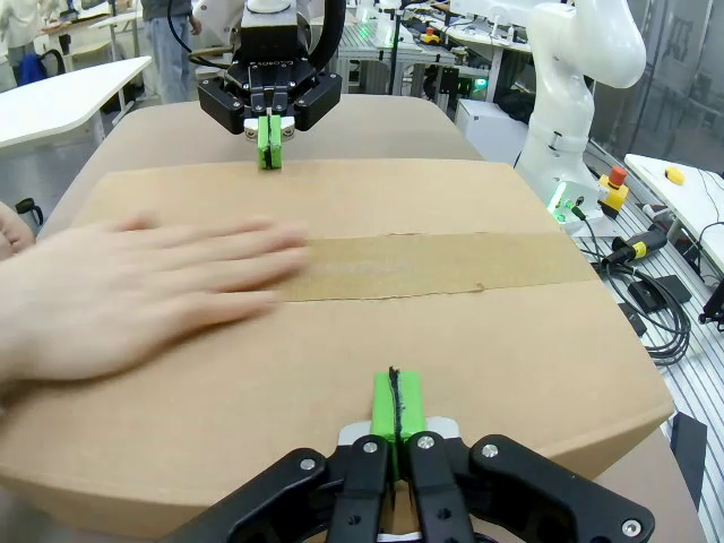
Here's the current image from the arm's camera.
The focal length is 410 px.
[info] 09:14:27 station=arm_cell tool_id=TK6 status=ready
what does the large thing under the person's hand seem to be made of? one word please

cardboard

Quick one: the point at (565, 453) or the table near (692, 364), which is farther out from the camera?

table near (692, 364)

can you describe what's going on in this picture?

a blurry hand is reaching over a big taped cardboard box in what looks like a robotics lab. two black grippers with green tips are near the box, one at the far side and one close to the camera. a white robot arm, cables and some work tables are in the background.

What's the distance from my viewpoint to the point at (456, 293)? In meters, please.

0.213

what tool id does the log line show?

it's TK6

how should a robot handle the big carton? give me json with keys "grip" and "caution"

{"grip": "support it from two opposite sides with even pressure", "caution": "wait until the person's hand is clear and don't crush the sides"}

